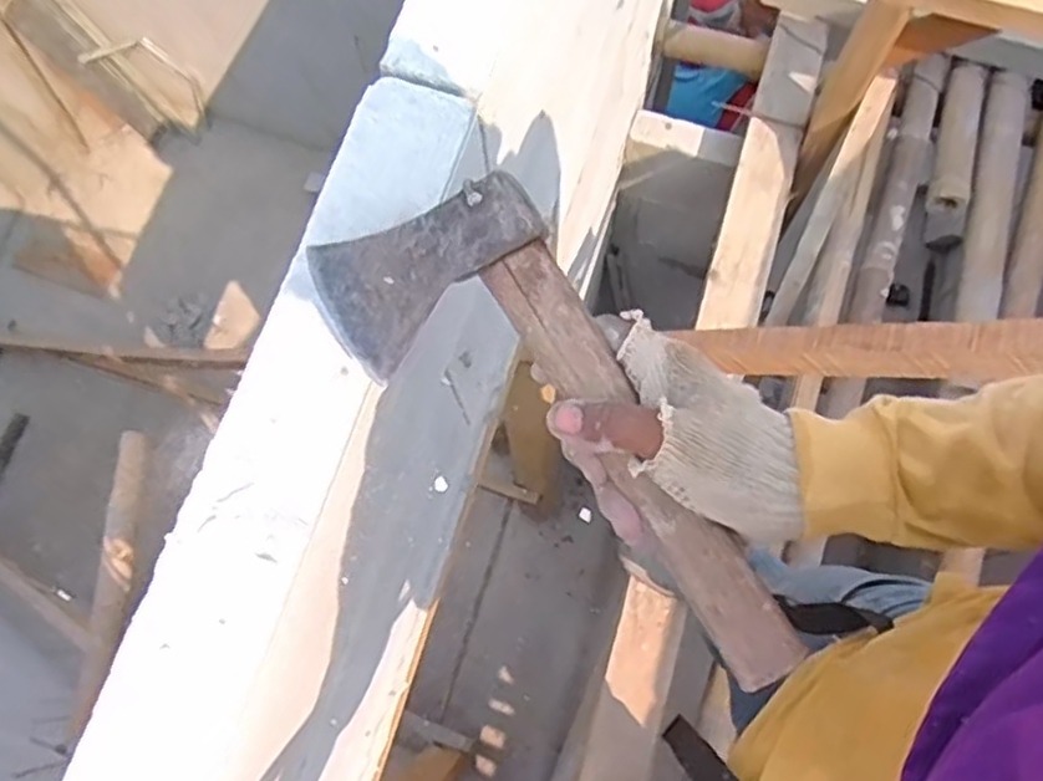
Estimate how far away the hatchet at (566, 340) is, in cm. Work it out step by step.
Opposite edges: (445, 198), (746, 689)
Physical span ≈ 29.6 cm
Span in pixels = √((746 - 445)² + (689 - 198)²) = 576 px
Focal length ≈ 830 px
Depth = focal length · physical span / span in pixels = 830 · 29.6 / 576 = 42.7 cm
